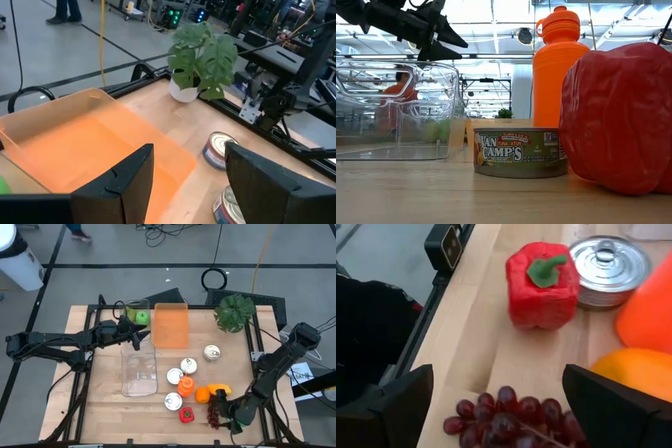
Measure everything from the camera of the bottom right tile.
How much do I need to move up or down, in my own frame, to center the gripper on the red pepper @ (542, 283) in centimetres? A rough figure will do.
The red pepper @ (542, 283) is 4 centimetres up.
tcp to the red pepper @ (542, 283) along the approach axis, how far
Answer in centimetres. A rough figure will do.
7 centimetres in the pointing direction.
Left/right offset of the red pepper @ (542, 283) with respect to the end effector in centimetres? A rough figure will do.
Roughly 4 centimetres right for the red pepper @ (542, 283).
